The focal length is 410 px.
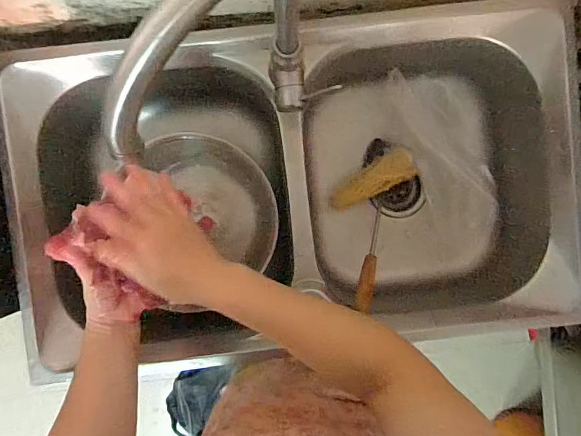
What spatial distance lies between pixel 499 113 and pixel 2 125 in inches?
28.04

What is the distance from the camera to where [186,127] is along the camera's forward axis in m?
0.721

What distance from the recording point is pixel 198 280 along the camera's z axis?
0.394m

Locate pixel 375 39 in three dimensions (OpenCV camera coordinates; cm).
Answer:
(11.8, -24.7, 56.6)

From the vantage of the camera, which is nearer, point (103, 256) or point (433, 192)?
point (103, 256)

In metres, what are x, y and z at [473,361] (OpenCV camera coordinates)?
(0.551, 0.433, 1.226)

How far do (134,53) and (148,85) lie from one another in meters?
0.019

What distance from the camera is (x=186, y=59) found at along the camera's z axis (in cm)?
55.0

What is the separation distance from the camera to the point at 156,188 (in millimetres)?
423

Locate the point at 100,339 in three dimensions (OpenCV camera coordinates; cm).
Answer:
(-20.8, 13.3, 44.0)

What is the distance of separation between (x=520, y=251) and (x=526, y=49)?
29.8cm

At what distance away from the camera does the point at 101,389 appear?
0.420 meters

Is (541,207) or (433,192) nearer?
(541,207)

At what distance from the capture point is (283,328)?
41.3 cm

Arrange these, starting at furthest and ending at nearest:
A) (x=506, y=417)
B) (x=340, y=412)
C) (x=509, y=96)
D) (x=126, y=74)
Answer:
(x=506, y=417), (x=509, y=96), (x=340, y=412), (x=126, y=74)

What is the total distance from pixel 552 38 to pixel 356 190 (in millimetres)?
342

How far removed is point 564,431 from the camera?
726 millimetres

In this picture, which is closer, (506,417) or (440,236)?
(440,236)

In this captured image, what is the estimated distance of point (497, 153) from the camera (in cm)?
65.3

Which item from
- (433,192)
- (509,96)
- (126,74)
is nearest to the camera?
(126,74)

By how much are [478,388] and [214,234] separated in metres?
0.993

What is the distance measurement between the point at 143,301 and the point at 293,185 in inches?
9.87

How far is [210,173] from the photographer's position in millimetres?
690
